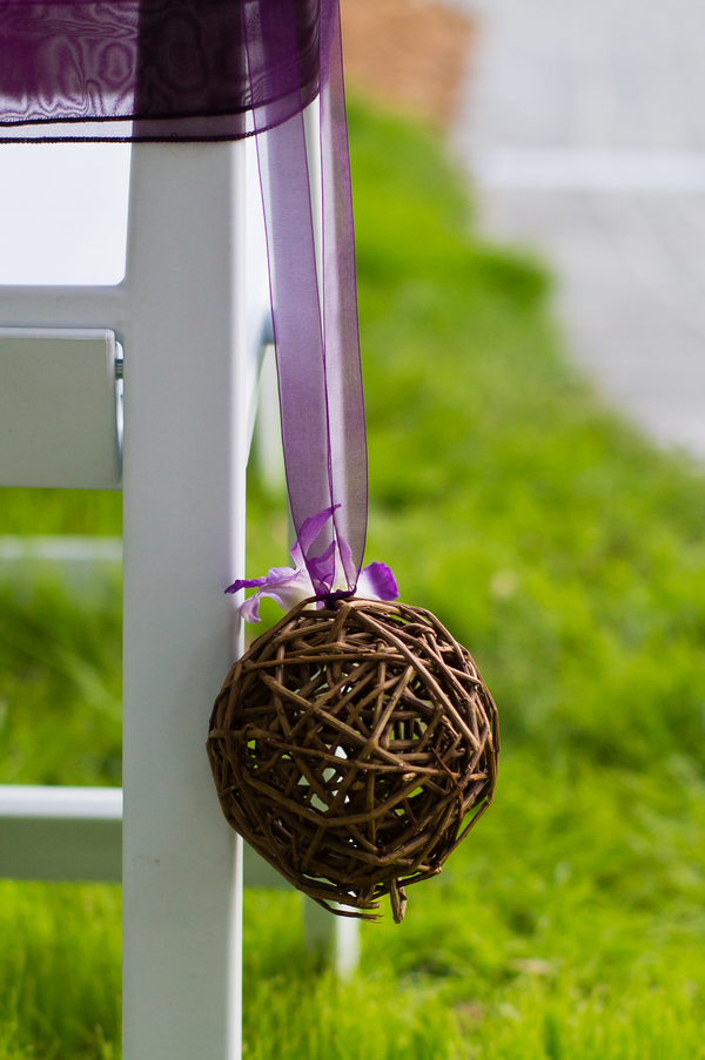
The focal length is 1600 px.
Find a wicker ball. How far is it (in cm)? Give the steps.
Position in the image: (354, 749)
Edge pixels: (349, 913), (358, 599)
Span in the image = √((358 − 349)² + (913 − 599)²) = 314 px
Actual span ≈ 10.0 cm
Distance = focal length × actual span / span in the image = 1600 × 10.0 / 314 = 51.0 cm
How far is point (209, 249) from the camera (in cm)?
51.3
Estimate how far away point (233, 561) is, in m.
0.526
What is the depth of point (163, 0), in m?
0.502
